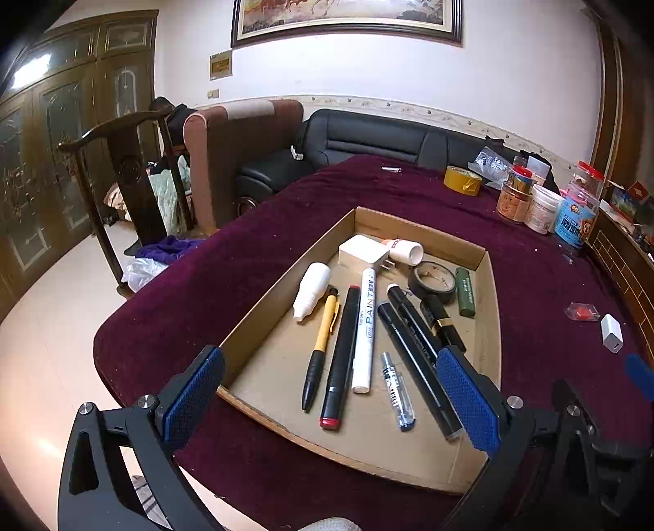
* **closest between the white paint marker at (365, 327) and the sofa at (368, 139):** the white paint marker
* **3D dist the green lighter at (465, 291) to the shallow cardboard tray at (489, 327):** 62 mm
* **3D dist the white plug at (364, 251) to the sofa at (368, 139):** 1422 mm
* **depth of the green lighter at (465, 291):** 261 mm
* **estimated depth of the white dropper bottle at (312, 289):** 238 mm
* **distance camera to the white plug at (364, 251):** 286 mm
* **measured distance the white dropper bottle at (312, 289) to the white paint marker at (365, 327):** 62 mm
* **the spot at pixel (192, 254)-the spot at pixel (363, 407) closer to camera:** the spot at pixel (363, 407)
